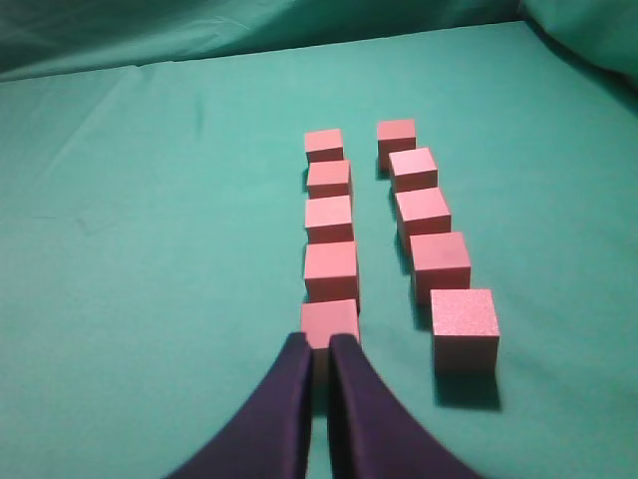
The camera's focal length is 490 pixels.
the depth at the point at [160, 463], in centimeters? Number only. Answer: 22.7
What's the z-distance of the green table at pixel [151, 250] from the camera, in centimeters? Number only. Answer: 34.6
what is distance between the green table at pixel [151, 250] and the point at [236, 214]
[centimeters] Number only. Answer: 6.6
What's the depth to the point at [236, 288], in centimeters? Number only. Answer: 30.5
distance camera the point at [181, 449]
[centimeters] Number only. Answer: 23.1
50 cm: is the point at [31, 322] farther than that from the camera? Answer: no
